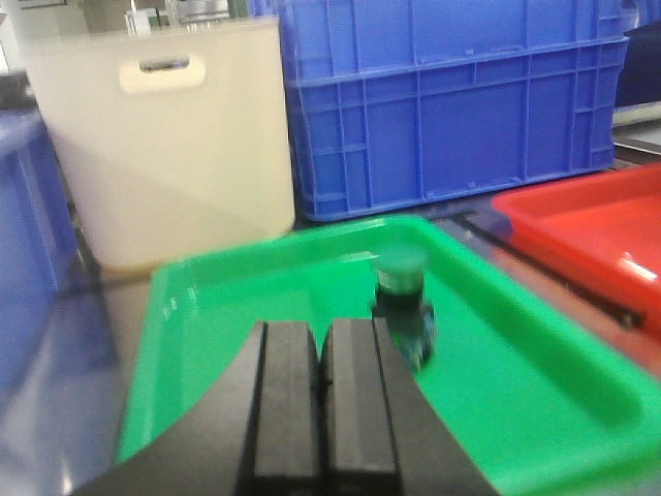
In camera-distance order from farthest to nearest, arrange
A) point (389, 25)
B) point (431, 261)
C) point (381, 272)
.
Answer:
point (389, 25) > point (431, 261) > point (381, 272)

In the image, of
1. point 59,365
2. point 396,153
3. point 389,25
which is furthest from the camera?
point 396,153

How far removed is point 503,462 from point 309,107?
1.302ft

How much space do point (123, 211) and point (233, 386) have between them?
1.510ft

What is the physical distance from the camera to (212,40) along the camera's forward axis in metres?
0.473

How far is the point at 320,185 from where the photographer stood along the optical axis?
58.5 centimetres

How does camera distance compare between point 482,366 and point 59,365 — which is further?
point 59,365

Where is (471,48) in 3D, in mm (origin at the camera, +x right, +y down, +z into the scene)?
(172, -199, 576)

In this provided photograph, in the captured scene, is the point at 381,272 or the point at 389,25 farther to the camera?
the point at 389,25

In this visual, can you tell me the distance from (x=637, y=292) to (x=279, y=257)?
0.290 meters

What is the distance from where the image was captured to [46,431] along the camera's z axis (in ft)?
1.044

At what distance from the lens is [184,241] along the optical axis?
1.758ft

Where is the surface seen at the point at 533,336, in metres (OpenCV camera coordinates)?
(0.134, 0.069, 0.319)

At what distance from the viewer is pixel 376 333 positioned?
10.4 cm

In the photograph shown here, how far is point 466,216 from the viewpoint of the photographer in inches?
22.72

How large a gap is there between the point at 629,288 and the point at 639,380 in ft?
0.415

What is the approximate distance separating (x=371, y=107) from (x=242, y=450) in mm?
527

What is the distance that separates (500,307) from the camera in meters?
0.353

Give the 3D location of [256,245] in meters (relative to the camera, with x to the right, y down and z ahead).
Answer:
(-0.059, 0.020, 0.488)

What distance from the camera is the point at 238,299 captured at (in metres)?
0.448

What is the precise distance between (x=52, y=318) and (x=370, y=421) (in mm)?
456

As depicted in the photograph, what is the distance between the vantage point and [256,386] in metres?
0.087

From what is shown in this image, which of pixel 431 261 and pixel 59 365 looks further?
pixel 431 261
